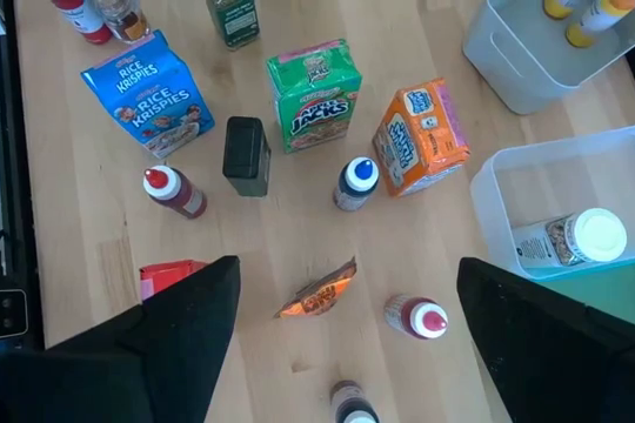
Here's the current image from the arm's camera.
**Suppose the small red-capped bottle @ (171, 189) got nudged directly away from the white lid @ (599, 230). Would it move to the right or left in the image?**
left

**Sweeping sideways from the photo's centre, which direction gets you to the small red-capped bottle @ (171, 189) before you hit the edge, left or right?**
left

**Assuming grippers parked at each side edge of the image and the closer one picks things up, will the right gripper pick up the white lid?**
yes

